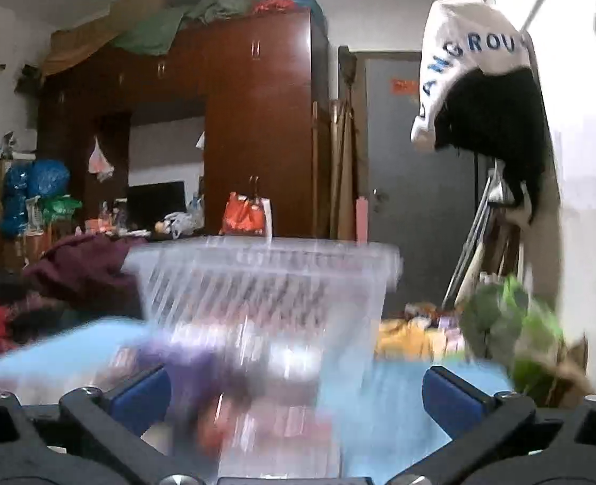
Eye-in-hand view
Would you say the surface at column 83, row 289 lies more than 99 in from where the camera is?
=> no
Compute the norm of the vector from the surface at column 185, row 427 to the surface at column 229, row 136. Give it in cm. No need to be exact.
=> 255 cm
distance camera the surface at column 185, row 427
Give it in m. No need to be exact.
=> 0.26 m
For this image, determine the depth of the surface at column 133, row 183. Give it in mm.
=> 3402 mm
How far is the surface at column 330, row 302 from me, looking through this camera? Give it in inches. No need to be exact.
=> 13 in
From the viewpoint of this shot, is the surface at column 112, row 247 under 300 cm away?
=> yes
